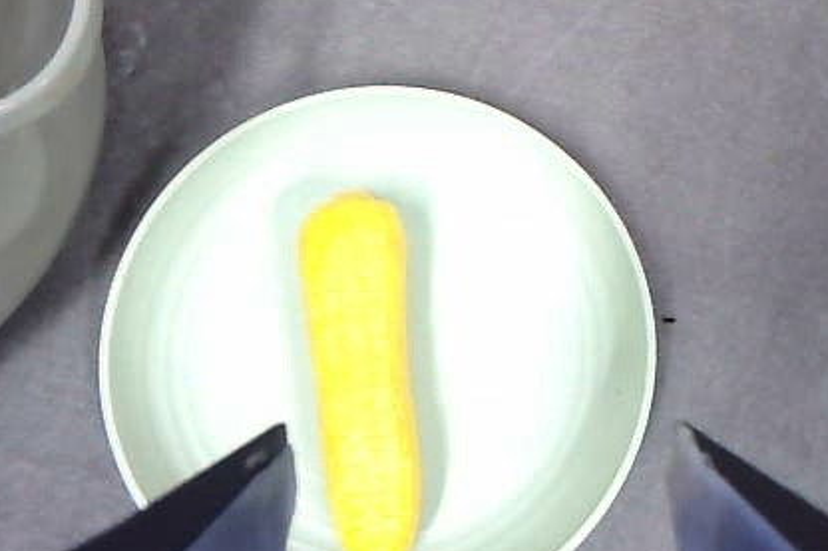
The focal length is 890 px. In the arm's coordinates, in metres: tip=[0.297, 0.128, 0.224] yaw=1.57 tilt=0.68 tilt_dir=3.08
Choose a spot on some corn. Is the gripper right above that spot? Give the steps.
Corn: pixel (353, 237)
Going straight down, the gripper lands at: (448, 515)
Error right in the picture ≈ -0.038 m
Error up in the picture ≈ 0.095 m
Picture right, in the arm's axes = (cos(yaw), sin(yaw)) = (cos(1.57), sin(1.57)) = (0.001, 1.000)
Picture up, in the arm's axes = (-sin(yaw), cos(yaw)) = (-1.000, 0.001)
Move = error right · picture right + error up · picture up = -0.038 · (0.001, 1.000) + 0.095 · (-1.000, 0.001) = (-0.095, -0.038) m
Goal = tip + move = (0.297, 0.128) + (-0.095, -0.038) = (0.202, 0.090) m
Length of the move = √((-0.095)² + (-0.038)²) = 0.102 m
Lined up (within 0.02 m)? 0.102 ≥ 0.02, so no
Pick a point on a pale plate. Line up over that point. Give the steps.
Pale plate: pixel (530, 305)
Going straight down, the gripper lands at: (448, 515)
Error right in the picture ≈ 0.030 m
Error up in the picture ≈ 0.081 m
Picture right, in the arm's axes = (cos(yaw), sin(yaw)) = (cos(1.57), sin(1.57)) = (0.001, 1.000)
Picture up, in the arm's axes = (-sin(yaw), cos(yaw)) = (-1.000, 0.001)
Move = error right · picture right + error up · picture up = 0.030 · (0.001, 1.000) + 0.081 · (-1.000, 0.001) = (-0.081, 0.030) m
Goal = tip + move = (0.297, 0.128) + (-0.081, 0.030) = (0.216, 0.158) m
Length of the move = √((-0.081)² + 0.030²) = 0.086 m
Lined up already (within 0.02 m)? 0.086 ≥ 0.02, so no
